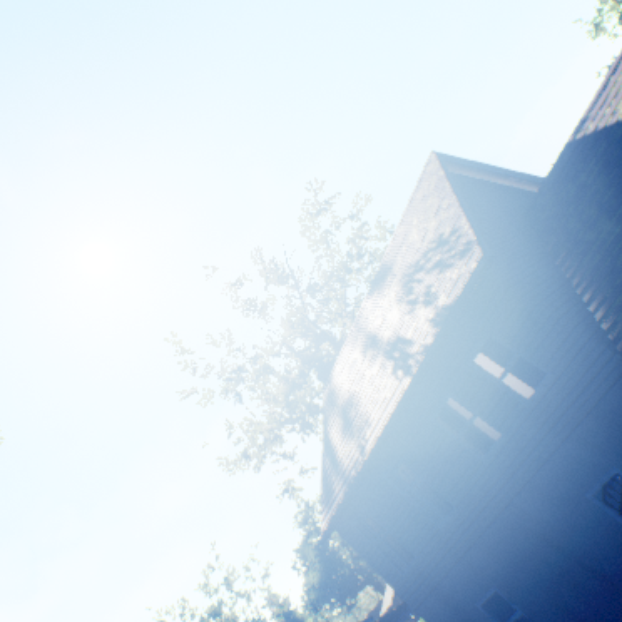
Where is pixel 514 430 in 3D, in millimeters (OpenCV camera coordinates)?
(4634, 2748, 12895)

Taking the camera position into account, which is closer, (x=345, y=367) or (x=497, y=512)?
(x=497, y=512)

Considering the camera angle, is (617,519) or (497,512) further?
(497,512)

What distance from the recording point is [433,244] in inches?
591

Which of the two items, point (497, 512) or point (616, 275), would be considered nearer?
point (616, 275)

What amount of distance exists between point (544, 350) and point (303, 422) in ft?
71.4

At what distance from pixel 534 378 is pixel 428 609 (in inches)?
321

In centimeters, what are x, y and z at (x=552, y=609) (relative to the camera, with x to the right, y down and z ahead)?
(573, 716, 1358)

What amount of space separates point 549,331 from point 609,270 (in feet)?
6.44

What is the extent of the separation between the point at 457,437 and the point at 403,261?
5.91 m

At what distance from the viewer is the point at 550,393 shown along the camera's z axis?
12.1 m

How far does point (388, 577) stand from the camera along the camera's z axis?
16863 millimetres

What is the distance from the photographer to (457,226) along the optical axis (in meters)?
13.7

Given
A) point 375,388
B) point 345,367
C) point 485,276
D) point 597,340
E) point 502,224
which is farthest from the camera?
point 345,367

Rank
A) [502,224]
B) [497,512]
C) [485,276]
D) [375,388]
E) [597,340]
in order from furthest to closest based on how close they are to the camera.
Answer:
1. [375,388]
2. [502,224]
3. [497,512]
4. [485,276]
5. [597,340]

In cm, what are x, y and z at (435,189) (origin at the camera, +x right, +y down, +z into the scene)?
(363, -361, 1619)

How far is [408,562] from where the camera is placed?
17.6 meters

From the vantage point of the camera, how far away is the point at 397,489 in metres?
15.6

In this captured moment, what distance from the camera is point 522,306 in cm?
1196

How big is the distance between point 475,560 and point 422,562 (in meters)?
1.78

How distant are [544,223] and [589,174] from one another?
1.78 metres

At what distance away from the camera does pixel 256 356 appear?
98.7ft

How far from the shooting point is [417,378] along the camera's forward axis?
13661 mm
